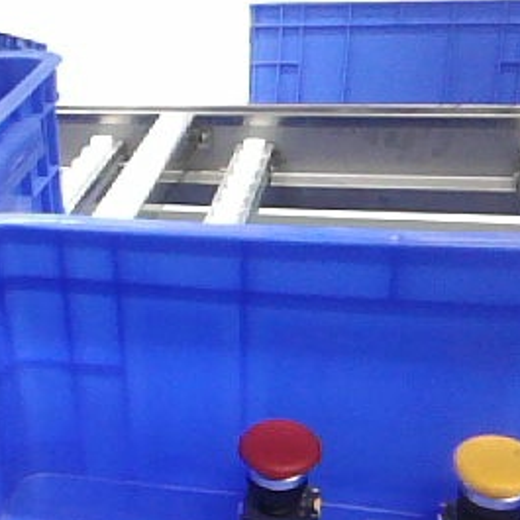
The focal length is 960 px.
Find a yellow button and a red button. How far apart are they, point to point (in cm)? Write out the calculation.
Yellow button: at (501, 468), depth ≈ 40.1 cm
Red button: at (283, 452), depth ≈ 42.1 cm
Difference across the image ≈ 8.7 cm
Depth difference = 42.1 − 40.1 = 2.0 cm
Distance = √(difference across the image² + depth difference²) = √(8.7² + 2.0²) = 8.9 cm
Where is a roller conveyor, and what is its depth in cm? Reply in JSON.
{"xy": [371, 157], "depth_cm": 88.9}
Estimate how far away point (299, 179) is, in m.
0.90
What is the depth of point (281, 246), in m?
0.42
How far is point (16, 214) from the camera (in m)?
0.46
